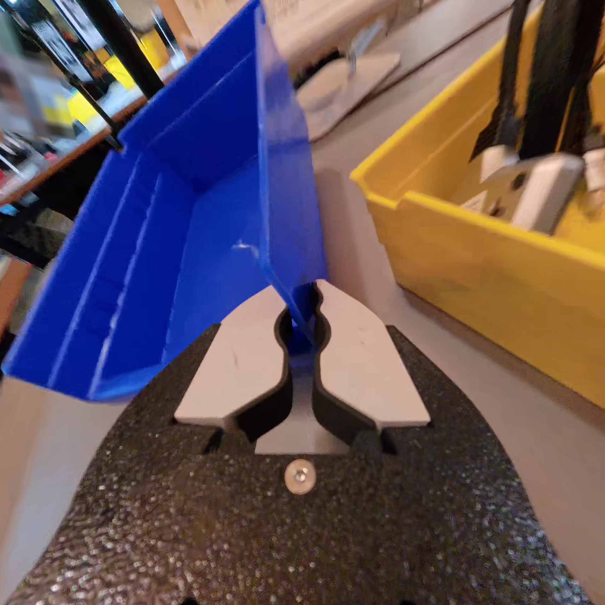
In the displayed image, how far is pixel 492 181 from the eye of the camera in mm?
119

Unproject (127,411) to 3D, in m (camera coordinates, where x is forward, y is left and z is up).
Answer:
(0.065, 0.045, -0.028)

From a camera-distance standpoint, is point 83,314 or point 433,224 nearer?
point 433,224

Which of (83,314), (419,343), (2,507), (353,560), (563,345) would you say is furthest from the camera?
(2,507)

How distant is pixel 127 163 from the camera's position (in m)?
0.280

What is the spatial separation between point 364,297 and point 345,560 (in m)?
0.184

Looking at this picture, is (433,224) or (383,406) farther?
(433,224)

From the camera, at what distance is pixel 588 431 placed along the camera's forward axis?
127 millimetres

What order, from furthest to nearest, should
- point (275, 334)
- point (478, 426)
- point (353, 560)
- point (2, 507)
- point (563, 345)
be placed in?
point (2, 507) → point (563, 345) → point (275, 334) → point (478, 426) → point (353, 560)

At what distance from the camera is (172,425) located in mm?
62

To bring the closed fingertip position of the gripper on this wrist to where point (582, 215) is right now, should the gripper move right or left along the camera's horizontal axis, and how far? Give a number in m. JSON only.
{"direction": "right", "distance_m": 0.198}

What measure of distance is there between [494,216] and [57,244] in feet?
9.224

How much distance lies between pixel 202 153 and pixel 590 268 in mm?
359

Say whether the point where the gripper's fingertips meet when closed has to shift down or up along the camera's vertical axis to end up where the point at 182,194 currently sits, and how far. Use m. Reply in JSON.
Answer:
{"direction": "up", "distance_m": 0.132}

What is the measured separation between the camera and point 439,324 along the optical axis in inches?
7.08

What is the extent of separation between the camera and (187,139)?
11.68 inches

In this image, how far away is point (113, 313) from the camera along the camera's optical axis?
22.6cm

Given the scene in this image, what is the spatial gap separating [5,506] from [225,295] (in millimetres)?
283

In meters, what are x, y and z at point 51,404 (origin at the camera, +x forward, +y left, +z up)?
(0.289, 0.285, -0.116)

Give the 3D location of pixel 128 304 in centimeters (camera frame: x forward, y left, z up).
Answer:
(23.6, 16.2, -0.2)

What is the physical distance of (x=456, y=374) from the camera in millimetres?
160

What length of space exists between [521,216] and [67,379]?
0.287 metres

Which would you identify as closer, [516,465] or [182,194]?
[516,465]

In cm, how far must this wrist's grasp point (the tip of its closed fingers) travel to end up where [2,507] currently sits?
35.8

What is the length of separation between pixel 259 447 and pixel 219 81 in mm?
332

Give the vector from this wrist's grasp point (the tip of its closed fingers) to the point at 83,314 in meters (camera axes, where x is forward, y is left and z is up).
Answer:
(0.063, 0.178, -0.021)

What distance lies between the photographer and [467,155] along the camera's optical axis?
173 mm
